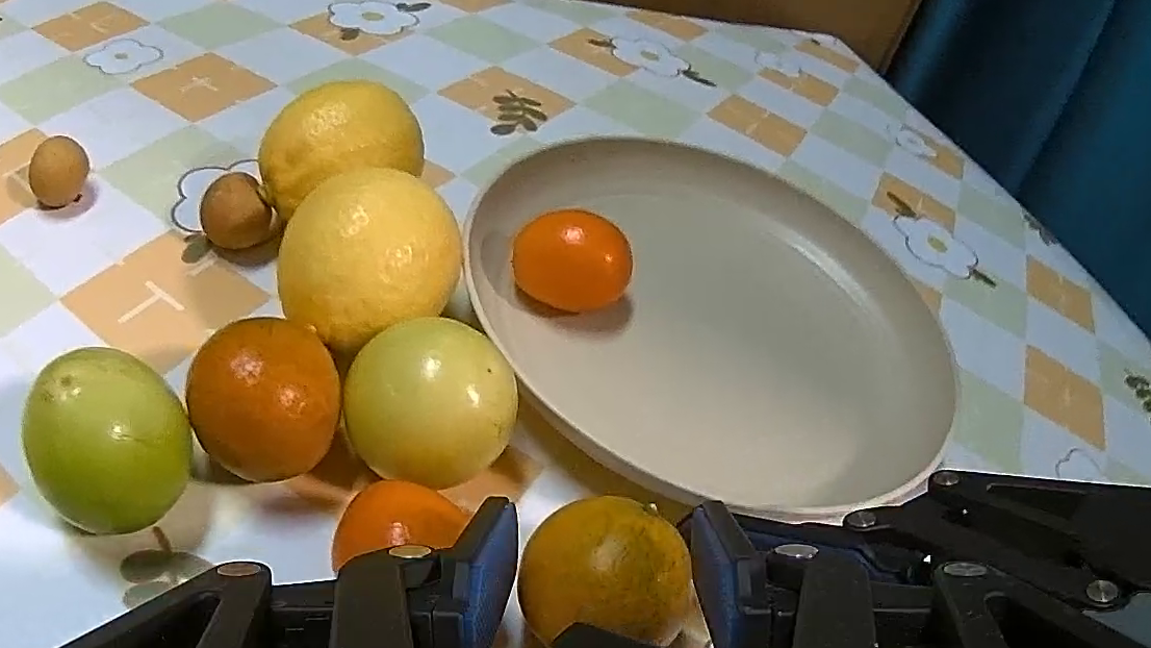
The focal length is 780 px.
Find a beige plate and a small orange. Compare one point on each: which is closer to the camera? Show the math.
Beige plate: pixel (773, 369), depth ≈ 29.2 cm
Small orange: pixel (570, 262), depth ≈ 26.4 cm
Compare the depths: 26.4 < 29.2
Closer to the camera: small orange
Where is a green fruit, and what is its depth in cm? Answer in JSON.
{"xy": [102, 430], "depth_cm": 15.3}
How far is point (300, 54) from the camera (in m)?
0.373
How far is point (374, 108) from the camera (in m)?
0.259
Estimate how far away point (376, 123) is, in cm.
25.7
